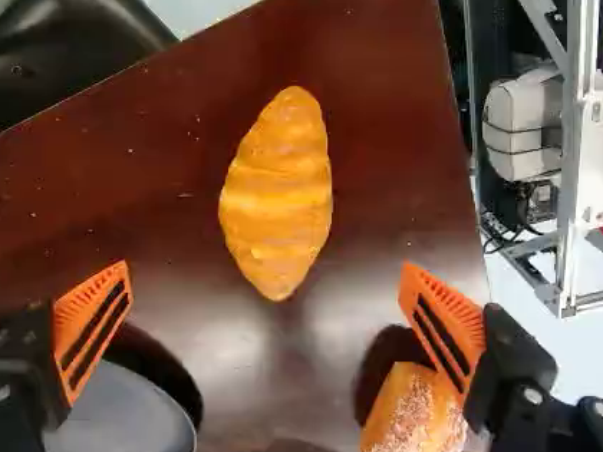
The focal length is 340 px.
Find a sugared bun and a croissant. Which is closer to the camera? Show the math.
Sugared bun: pixel (415, 429), depth ~ 25.9 cm
Croissant: pixel (274, 197), depth ~ 18.2 cm
Comparison: 18.2 < 25.9
Closer: croissant
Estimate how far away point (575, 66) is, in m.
0.370
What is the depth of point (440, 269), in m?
0.247
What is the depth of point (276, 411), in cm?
33.9
